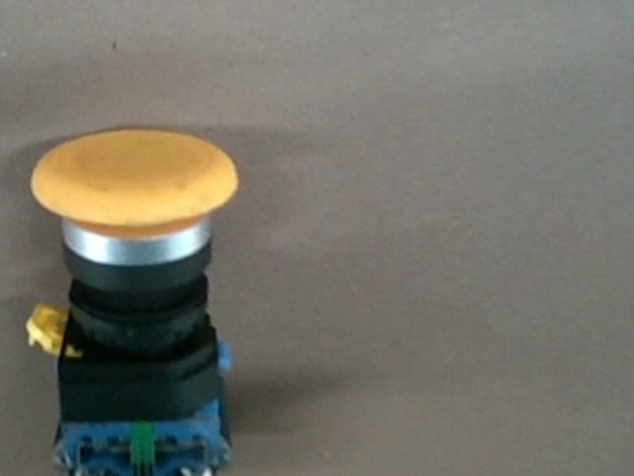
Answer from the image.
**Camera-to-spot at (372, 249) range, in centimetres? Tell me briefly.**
That's 18.3 cm.

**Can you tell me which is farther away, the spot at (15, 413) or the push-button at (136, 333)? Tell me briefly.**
The spot at (15, 413).

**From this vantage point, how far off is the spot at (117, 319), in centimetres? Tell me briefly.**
Approximately 15.2 cm.

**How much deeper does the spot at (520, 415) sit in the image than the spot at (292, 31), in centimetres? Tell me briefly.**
The spot at (520, 415) sits 4.6 cm further back.

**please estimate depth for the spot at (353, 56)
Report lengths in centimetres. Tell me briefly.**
I'd estimate 16.6 cm.

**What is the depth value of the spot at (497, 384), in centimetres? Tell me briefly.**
About 20.3 cm from the camera.

